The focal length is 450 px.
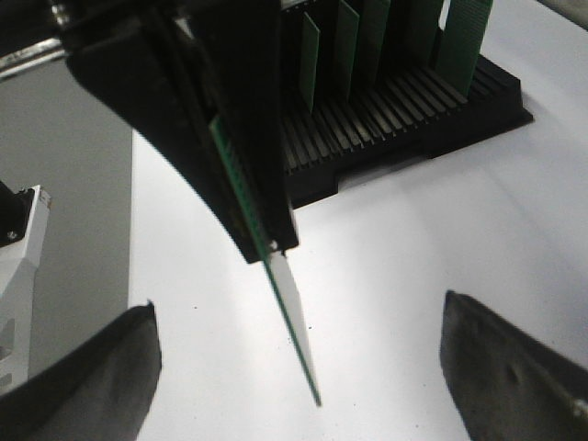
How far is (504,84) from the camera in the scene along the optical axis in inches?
14.65

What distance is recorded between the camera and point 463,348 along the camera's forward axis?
0.337 ft

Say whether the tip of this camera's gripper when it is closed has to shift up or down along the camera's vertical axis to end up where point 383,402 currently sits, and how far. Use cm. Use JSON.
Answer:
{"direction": "down", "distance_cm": 8.3}

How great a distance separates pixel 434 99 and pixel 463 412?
1.066 feet

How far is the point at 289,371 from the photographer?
29.9 cm

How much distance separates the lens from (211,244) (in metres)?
0.393

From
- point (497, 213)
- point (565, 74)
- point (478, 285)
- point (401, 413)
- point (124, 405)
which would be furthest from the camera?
point (565, 74)

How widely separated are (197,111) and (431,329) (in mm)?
234

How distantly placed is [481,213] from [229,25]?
287 mm

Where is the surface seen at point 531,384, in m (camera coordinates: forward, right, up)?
(0.077, 0.040, -0.029)

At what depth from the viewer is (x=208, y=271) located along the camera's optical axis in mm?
375

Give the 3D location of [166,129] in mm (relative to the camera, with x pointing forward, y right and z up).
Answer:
(115, -31, 20)

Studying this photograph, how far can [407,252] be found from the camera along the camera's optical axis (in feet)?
1.100

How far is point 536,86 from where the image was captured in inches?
16.24

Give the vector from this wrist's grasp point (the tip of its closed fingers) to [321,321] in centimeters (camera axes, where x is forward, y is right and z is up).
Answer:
(20.1, 1.8, -4.6)

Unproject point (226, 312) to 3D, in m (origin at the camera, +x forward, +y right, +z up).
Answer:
(0.343, -0.049, -0.078)

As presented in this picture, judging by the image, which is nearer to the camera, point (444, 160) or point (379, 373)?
point (379, 373)

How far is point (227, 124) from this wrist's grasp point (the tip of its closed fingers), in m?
0.057

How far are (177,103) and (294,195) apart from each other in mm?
281

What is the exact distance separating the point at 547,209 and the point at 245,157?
28.4 cm

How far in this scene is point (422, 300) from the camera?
30.7 cm

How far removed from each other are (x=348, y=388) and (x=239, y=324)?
3.67 inches

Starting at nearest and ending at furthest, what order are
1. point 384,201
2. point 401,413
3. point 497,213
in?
1. point 401,413
2. point 497,213
3. point 384,201

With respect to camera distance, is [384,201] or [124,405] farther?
[384,201]

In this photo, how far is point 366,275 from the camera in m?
0.332

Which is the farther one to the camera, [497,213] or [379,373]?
[497,213]

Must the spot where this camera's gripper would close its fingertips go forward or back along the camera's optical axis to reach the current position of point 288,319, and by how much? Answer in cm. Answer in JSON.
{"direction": "forward", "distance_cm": 2.8}
